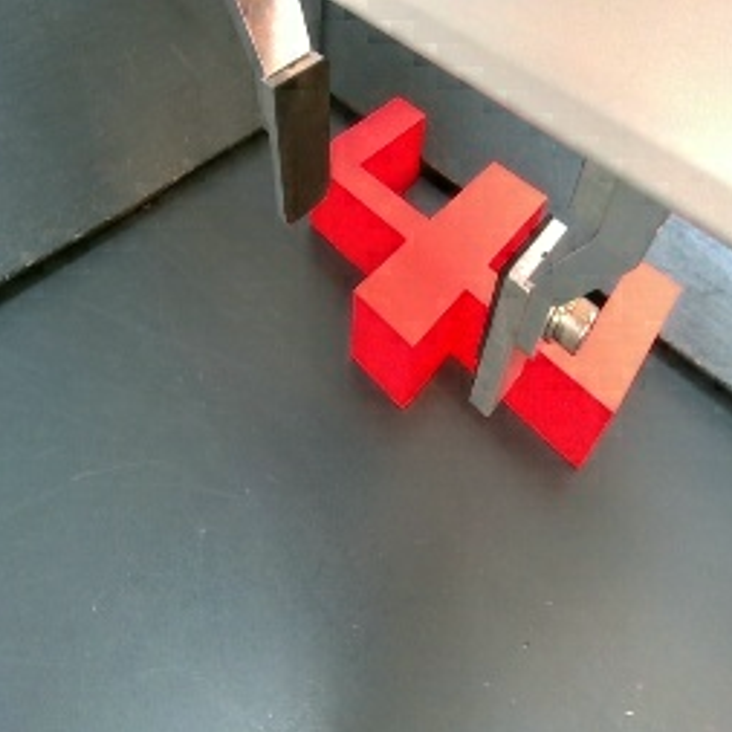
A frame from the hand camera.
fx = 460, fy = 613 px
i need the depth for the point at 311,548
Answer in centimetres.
15.8
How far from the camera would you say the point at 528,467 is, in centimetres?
17.9
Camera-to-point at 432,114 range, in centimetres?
25.6
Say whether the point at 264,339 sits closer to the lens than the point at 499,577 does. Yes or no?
No
